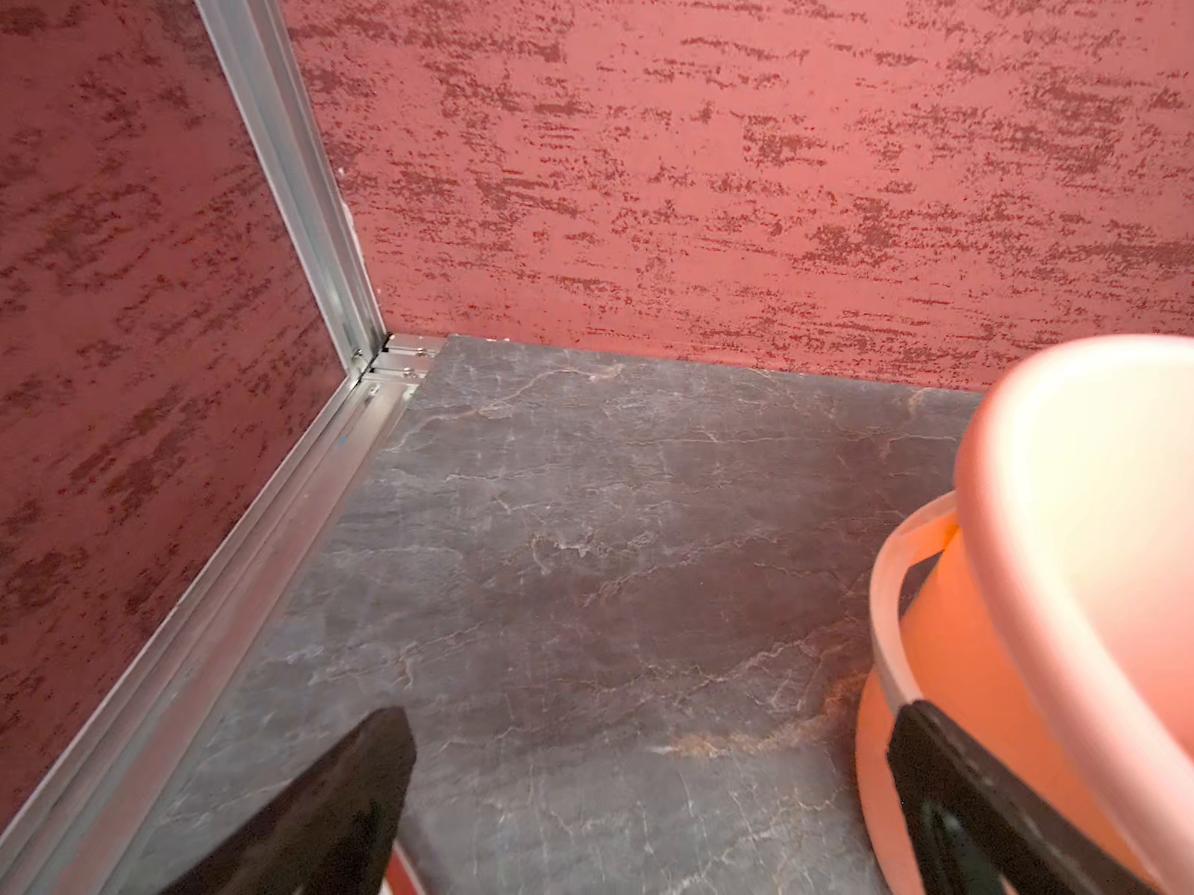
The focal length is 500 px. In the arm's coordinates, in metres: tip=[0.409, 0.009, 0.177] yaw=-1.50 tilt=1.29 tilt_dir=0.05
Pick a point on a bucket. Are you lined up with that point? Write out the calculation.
Bucket: pixel (1137, 626)
Spot straight below the gripper: (621, 885)
Gap right in the picture ≈ 0.210 m
Gap up in the picture ≈ 0.069 m
Picture right, in the arm's axes = (cos(yaw), sin(yaw)) = (cos(-1.50), sin(-1.50)) = (0.071, -0.997)
Picture up, in the arm's axes = (-sin(yaw), cos(yaw)) = (0.997, 0.071)
Move = gap right * picture right + gap up * picture up = 0.210 * (0.071, -0.997) + 0.069 * (0.997, 0.071) = (0.084, -0.204) m
Target = tip + move = (0.409, 0.009) + (0.084, -0.204) = (0.493, -0.195) m
Distance to move = sqrt(0.084^2 + (-0.204)^2) = 0.221 m
Lined up (within 0.02 m)? 0.221 >= 0.02, so no
